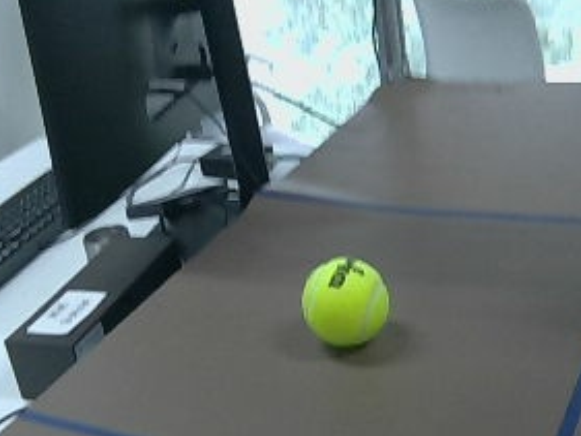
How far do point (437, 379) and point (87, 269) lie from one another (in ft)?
1.560

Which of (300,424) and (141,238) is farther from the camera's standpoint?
(141,238)

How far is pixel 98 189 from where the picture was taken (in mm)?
1004

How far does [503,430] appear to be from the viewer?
2.094 ft

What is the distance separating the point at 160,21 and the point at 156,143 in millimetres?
143

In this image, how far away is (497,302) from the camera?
30.93 inches

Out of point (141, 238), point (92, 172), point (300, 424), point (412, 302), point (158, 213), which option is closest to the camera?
point (300, 424)

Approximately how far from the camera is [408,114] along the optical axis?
4.029ft

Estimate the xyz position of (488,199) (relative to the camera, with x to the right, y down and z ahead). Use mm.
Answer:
(198, -18, 965)

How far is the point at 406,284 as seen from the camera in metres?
0.836

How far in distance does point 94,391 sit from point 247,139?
48.2 cm

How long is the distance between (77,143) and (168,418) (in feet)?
1.188

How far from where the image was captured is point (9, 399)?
945mm

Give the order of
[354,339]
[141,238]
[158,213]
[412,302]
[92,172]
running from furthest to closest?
1. [158,213]
2. [141,238]
3. [92,172]
4. [412,302]
5. [354,339]

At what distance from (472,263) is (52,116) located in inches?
16.40

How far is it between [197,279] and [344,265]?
7.93 inches

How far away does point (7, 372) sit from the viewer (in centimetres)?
99.9

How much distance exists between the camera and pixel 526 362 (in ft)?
2.313

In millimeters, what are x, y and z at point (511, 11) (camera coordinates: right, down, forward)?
(439, -411, 1933)

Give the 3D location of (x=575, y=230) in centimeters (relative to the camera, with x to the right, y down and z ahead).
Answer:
(25.9, 1.2, 87.9)

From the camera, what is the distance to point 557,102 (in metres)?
1.183

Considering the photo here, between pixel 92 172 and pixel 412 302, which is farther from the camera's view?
pixel 92 172

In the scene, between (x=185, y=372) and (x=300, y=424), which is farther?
(x=185, y=372)
